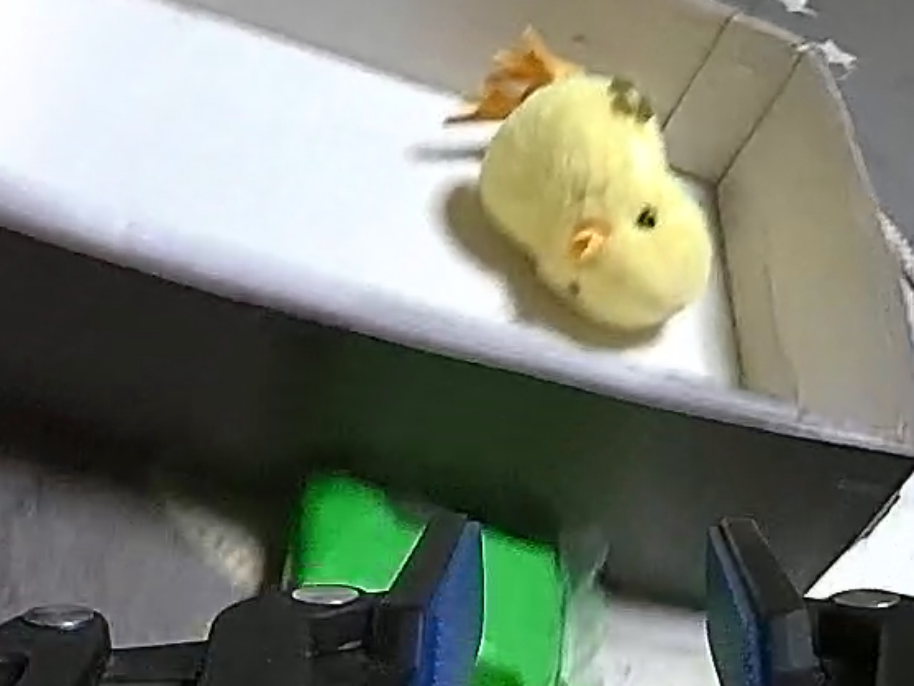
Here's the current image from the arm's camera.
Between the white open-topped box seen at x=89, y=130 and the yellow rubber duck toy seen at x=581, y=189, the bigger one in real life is the white open-topped box.
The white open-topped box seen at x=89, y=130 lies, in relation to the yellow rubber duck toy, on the left side of it in the image.
